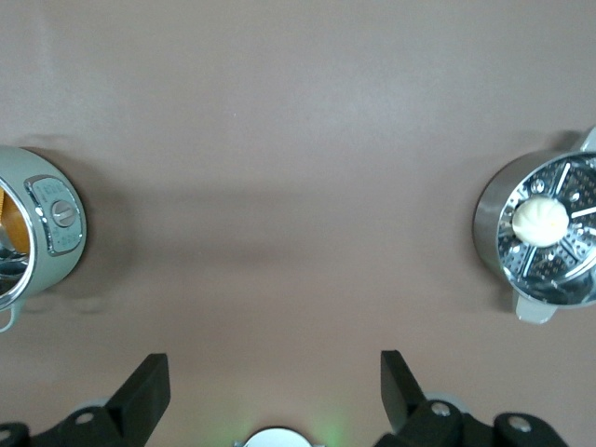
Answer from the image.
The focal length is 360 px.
So how far away from us is point 492,120 in this picture, in mm? roughly 555mm
What's the camera's distance to point 150,141, in mm? roughly 583mm
What's the range from the camera to point 391,281, in mm? roughly 620mm
In this picture, how far from the camera is point 437,154, in mm? roughly 570mm
what is distance of point 126,433 to the camera
Measure in mm. roughly 114mm
Find the depth of point 273,358. Measure in mm. roughly 660mm
